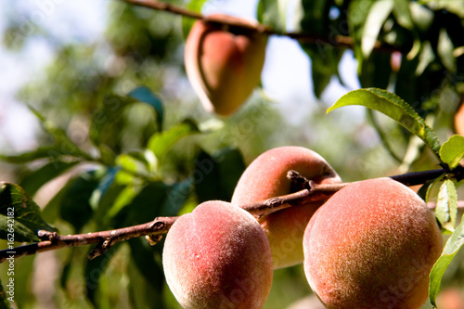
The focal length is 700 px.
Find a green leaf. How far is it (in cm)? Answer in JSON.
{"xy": [392, 111], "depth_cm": 35.7}
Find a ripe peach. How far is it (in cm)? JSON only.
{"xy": [372, 247], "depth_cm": 32.0}
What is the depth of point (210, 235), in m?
0.323
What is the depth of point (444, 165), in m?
0.356
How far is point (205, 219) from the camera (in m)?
0.330
